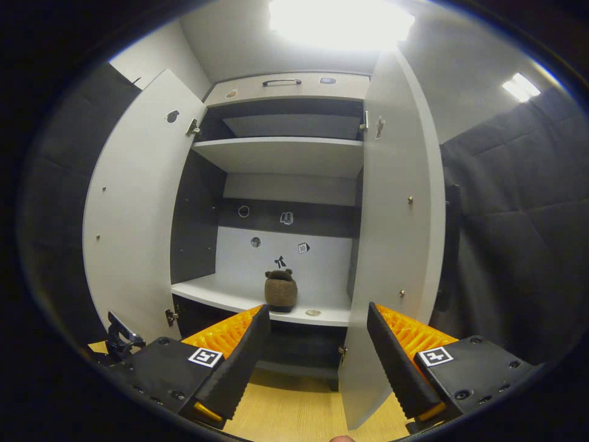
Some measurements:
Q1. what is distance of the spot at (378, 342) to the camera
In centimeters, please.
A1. 9.8

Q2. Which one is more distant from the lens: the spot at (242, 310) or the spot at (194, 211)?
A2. spot at (194, 211)

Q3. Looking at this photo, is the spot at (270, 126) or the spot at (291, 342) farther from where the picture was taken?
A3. spot at (270, 126)

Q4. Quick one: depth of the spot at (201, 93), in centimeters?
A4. 47.0

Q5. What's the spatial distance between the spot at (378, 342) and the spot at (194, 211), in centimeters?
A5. 59.7

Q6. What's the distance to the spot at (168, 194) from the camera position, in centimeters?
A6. 42.3

